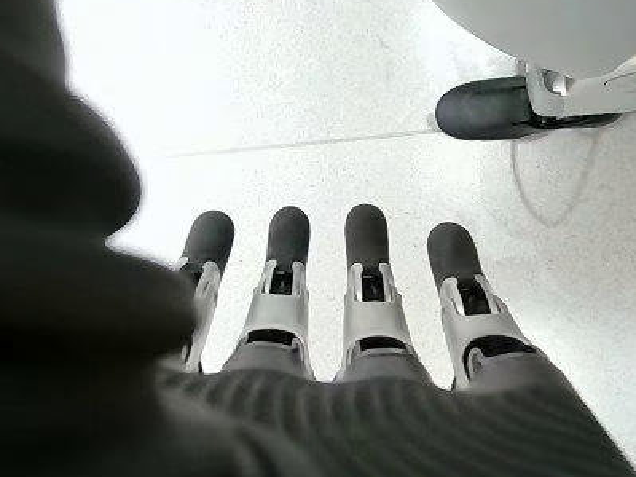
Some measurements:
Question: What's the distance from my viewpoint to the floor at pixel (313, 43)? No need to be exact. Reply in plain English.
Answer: Looking through the camera, the floor at pixel (313, 43) is about 55 centimeters away.

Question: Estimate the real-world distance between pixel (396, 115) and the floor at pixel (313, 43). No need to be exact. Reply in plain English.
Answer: The real-world distance between pixel (396, 115) and the floor at pixel (313, 43) is approximately 13 centimeters.

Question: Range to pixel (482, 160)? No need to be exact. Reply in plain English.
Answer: In this image, the depth of pixel (482, 160) is roughly 47 centimeters.

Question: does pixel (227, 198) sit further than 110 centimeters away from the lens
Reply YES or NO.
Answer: NO

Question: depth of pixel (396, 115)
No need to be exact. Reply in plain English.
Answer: Relative to the camera, pixel (396, 115) sits at a depth of 53 centimeters.

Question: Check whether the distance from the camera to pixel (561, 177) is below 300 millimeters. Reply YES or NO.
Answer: NO

